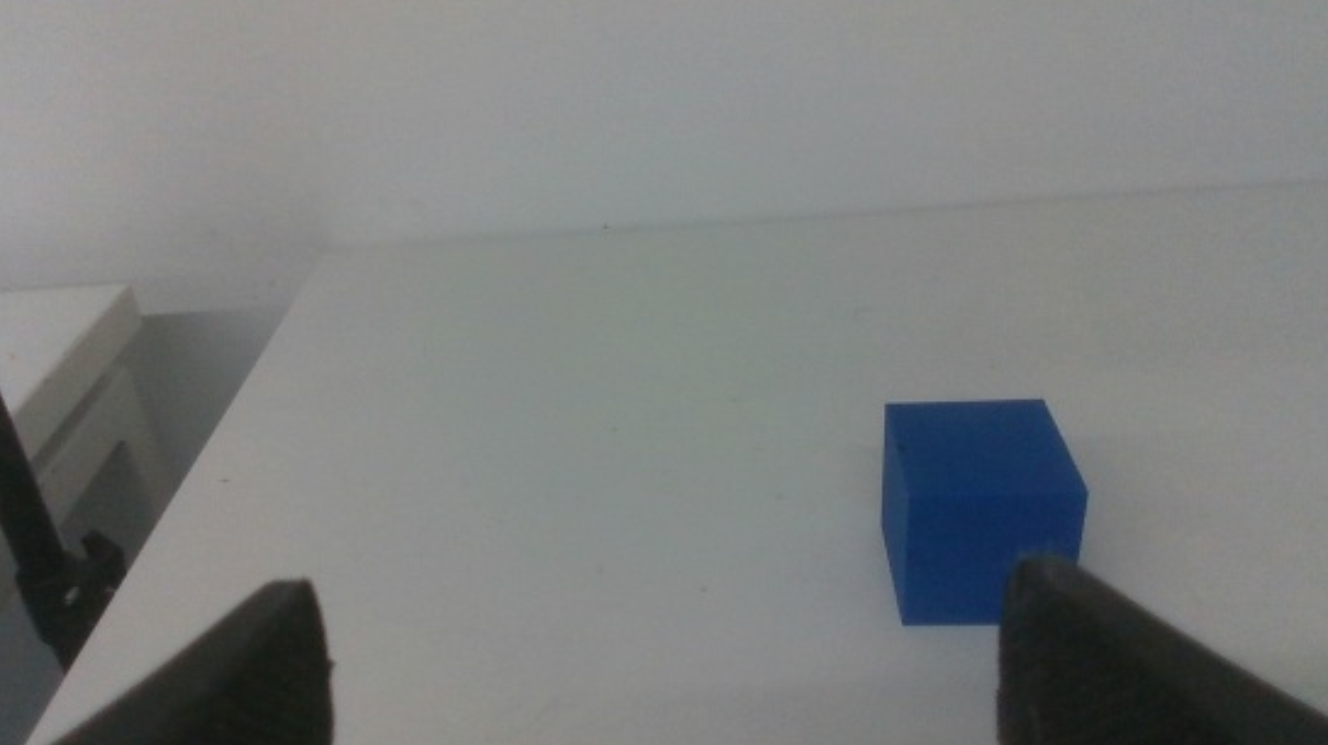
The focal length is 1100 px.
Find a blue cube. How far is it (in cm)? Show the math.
Pixel: (983, 483)
Endpoints: (981, 403), (987, 622)
Size in pixels = √((987 − 981)² + (622 − 403)²) = 219 px
True size ≈ 6.6 cm
Depth = focal length × true size / size in pixels = 1100 × 6.6 / 219 = 33.2 cm
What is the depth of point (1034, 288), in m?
0.524
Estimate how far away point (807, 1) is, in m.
0.570
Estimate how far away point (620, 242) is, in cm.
61.9
